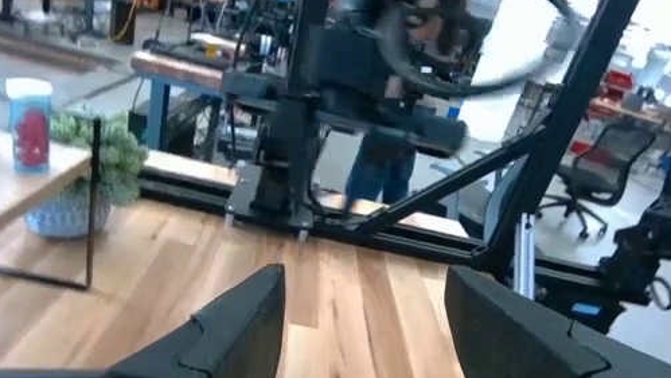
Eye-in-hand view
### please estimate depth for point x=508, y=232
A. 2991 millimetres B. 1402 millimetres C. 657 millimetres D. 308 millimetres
C

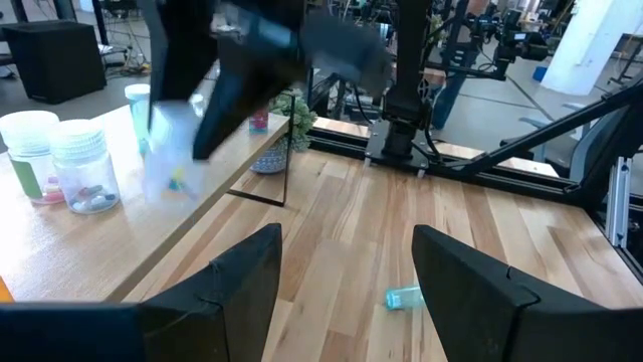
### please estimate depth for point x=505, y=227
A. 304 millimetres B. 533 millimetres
B

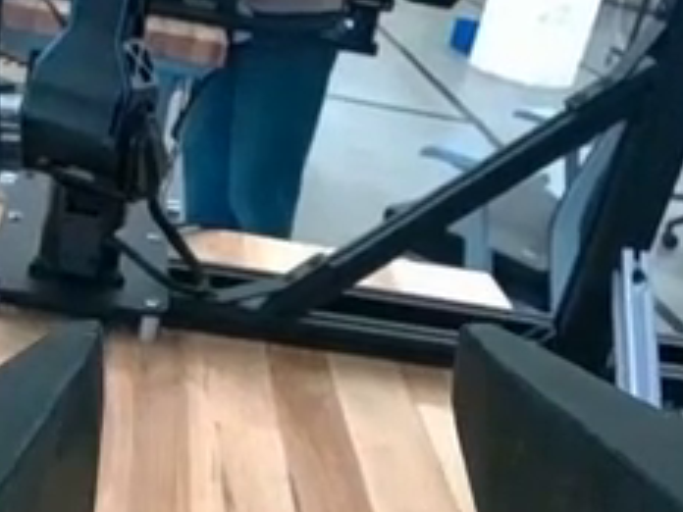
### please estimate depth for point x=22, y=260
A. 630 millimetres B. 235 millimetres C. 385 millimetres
A

